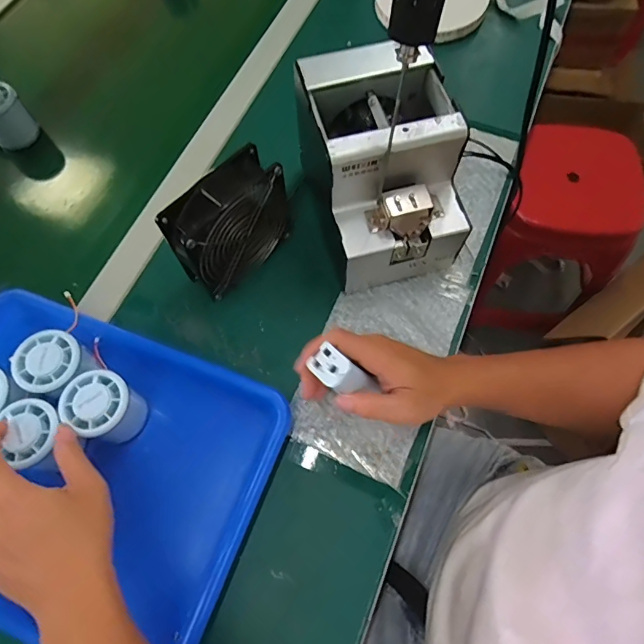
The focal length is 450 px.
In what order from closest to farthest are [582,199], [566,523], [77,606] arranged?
[77,606] < [566,523] < [582,199]

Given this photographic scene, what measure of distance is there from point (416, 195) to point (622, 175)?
763 mm

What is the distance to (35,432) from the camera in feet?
1.23

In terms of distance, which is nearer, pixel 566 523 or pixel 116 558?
pixel 566 523

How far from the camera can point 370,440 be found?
424mm

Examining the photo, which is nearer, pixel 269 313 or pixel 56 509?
pixel 56 509

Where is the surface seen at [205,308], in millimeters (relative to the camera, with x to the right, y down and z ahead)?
(-124, -14, 481)

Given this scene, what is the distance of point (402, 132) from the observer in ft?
1.26

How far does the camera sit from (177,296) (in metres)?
0.49

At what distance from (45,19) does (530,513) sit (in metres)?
1.39

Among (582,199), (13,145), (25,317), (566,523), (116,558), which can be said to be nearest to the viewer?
(566,523)

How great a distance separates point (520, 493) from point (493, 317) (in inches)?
33.96

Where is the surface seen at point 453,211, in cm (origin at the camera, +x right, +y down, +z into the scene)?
(12.6, -10.6, 43.2)

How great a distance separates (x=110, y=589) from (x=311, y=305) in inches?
11.81

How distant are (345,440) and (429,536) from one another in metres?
0.19

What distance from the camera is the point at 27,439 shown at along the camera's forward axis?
0.37 m

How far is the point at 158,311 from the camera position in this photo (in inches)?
18.97

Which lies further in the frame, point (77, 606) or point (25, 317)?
point (25, 317)

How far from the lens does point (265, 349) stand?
0.46 meters

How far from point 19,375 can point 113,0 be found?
1031 millimetres

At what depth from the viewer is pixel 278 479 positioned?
1.381 ft

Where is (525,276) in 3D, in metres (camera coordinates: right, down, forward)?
(0.581, -0.129, 1.290)

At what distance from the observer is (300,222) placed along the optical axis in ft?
1.67
